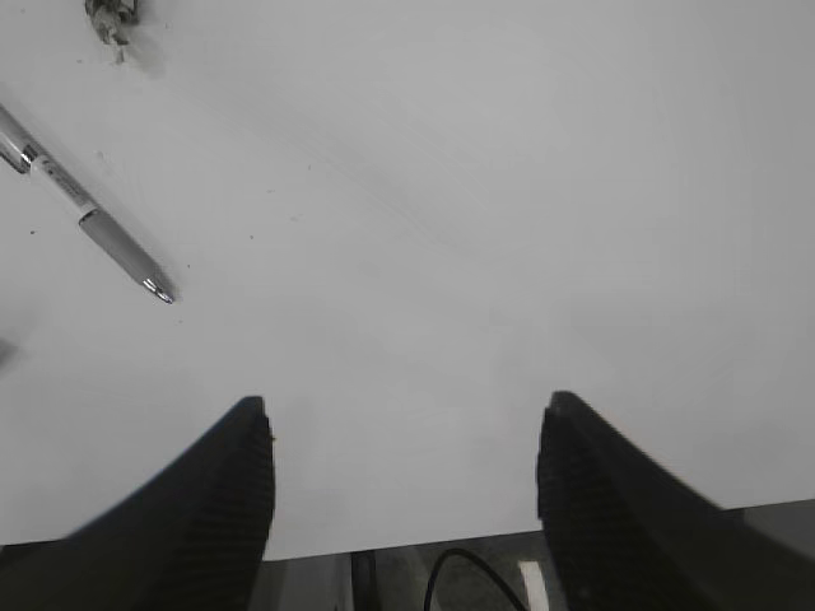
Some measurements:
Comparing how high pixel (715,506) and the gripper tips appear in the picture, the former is lower.
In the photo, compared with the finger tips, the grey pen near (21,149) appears higher.
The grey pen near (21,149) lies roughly 10.3 inches from the fingertips.
